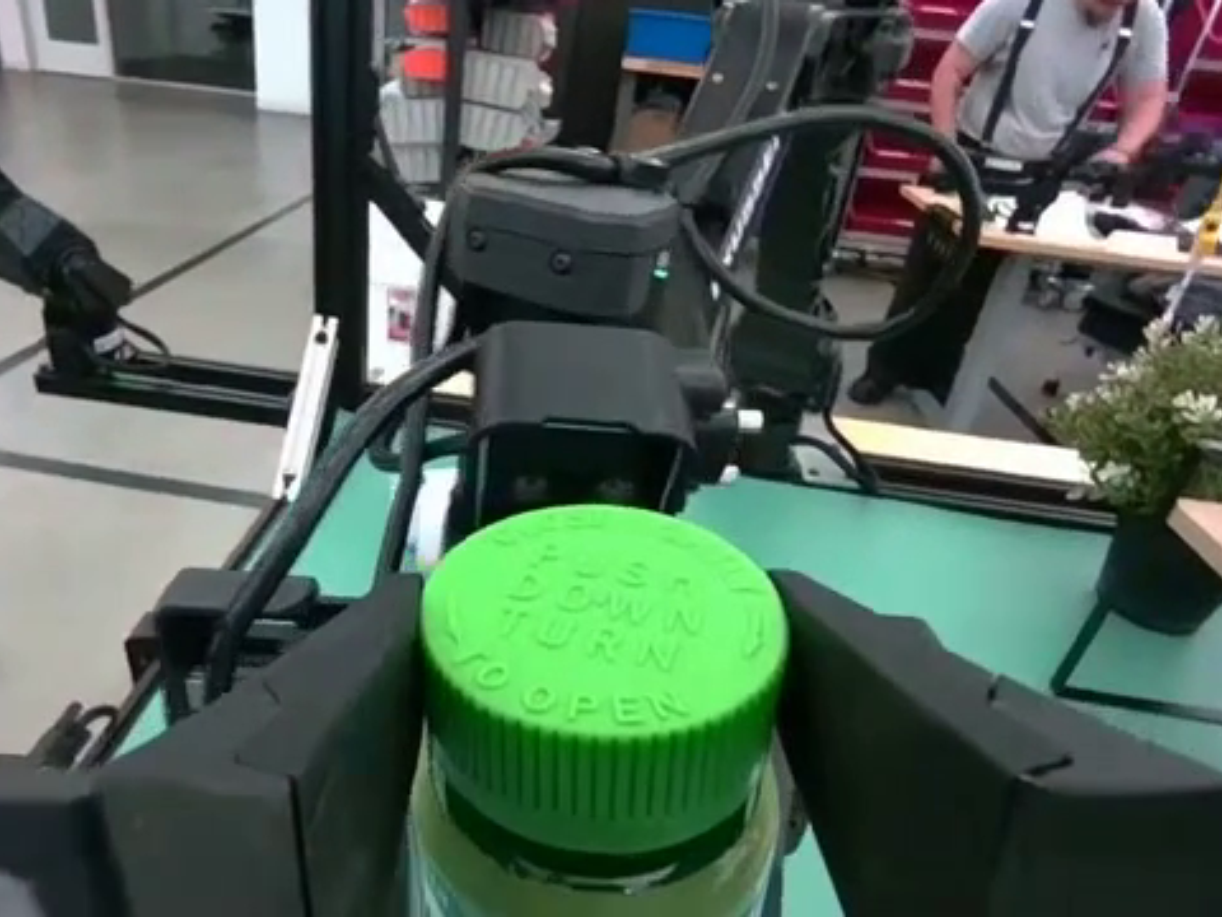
Let's figure out how wide the cap at (604, 635) is. In millimeters, please. Leave out the unit.
=> 37
Looking at this photo, what's the depth of the cap at (604, 635) (millimeters)? Leave out the unit.
=> 91
